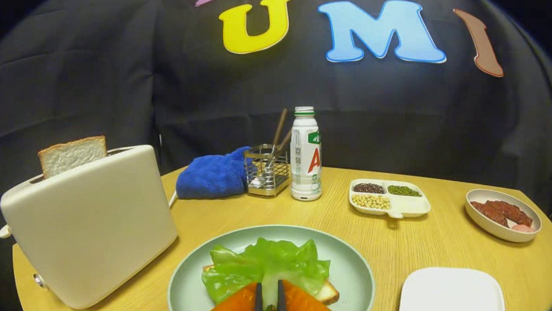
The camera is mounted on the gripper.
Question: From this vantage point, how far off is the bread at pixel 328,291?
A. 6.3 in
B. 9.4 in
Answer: A

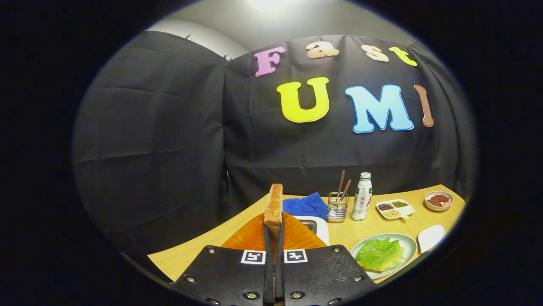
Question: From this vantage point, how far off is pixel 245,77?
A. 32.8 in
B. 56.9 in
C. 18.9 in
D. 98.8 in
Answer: A

